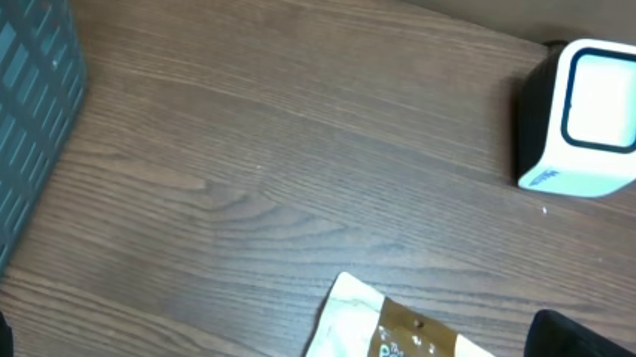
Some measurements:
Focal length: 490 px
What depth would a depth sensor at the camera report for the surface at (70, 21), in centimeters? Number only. 32.5
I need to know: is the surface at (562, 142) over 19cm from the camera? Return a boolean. true
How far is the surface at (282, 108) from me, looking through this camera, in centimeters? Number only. 46.3
